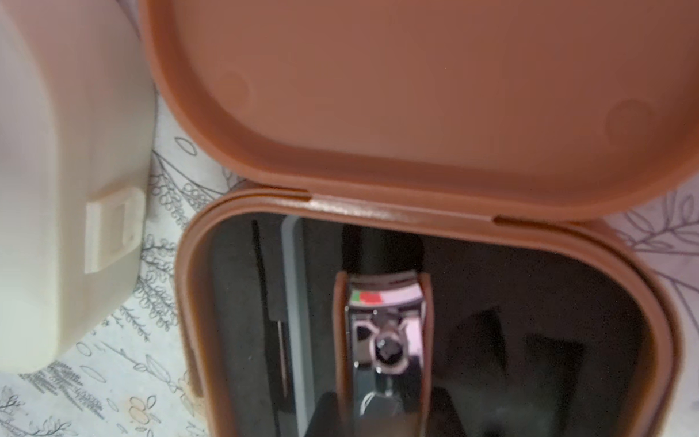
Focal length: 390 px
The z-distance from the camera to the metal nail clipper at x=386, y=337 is 7.9 centimeters.
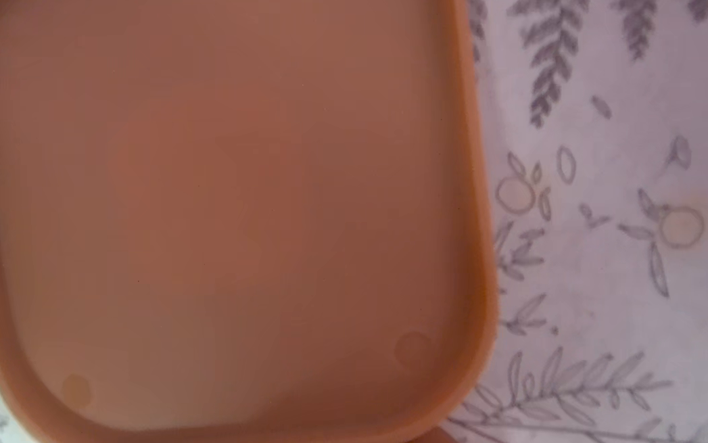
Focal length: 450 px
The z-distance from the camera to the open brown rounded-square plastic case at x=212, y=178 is 9.5 centimeters.
